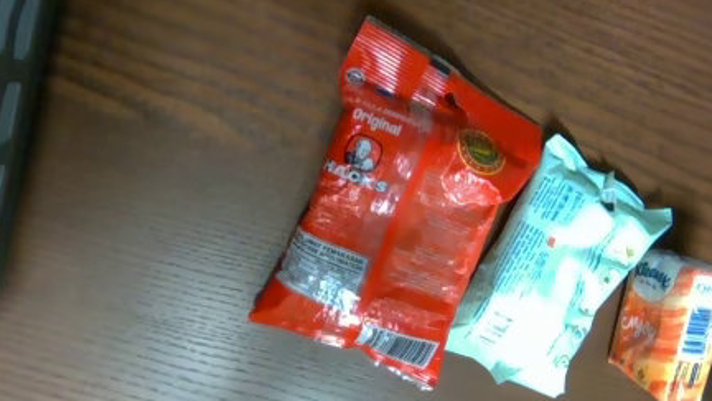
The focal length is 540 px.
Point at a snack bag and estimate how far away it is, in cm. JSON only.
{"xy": [396, 236], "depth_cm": 26.8}
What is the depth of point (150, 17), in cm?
26.6
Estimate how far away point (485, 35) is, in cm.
28.1
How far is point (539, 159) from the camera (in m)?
0.281
